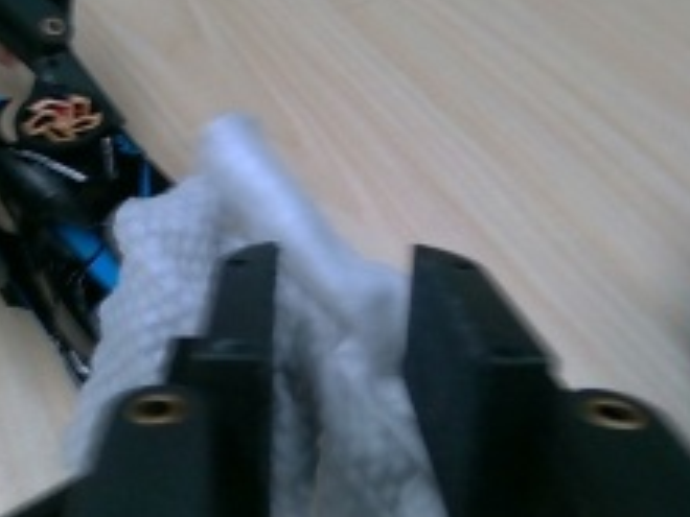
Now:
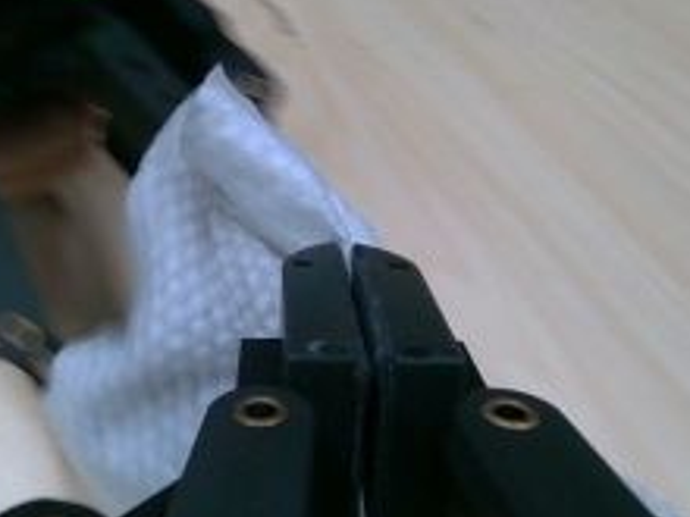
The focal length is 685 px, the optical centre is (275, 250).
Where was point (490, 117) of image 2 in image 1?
[330, 25]
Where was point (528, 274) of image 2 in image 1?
[348, 139]
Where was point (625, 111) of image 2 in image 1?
[449, 17]
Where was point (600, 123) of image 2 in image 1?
[426, 27]
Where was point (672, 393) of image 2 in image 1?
[459, 218]
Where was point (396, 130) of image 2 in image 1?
[246, 37]
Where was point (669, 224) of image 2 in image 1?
[474, 98]
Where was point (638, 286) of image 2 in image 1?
[441, 144]
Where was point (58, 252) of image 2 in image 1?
out of view
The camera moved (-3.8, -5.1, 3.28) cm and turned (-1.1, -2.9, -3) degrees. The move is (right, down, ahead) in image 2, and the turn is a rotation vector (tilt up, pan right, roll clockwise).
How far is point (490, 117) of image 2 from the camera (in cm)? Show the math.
In image 1: (330, 25)
Lens distortion: small
With the camera's turn undone = (330, 25) rotated by (1.1, 2.9, 3) degrees = (378, 13)
Disparity in x = 378 - 490 = -112 px
Pixels from centre = 378 - 275 = 103 px
Depth = (focal length × move right - pixels from centre × move ahead) / disparity = (685 × (-3.8) - 103 × 3.28) / (-112) = (-2603 - 337.84) / (-112) = -2940.84 / (-112) = 26.3 cm
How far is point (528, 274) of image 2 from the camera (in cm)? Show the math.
In image 1: (348, 139)
Lens distortion: small
With the camera's turn undone = (348, 139) rotated by (1.1, 2.9, 3) degrees = (390, 130)
Disparity in y = 130 - 274 = -144 px
Pixels from centre = 130 - 250 = -120 px
Depth = (focal length × move down - pixels from centre × move ahead) / disparity = (685 × (-5.1) - (-120) × 3.28) / (-144) = (-3493.5 - (-393.6)) / (-144) = -3099.9 / (-144) = 21.5 cm
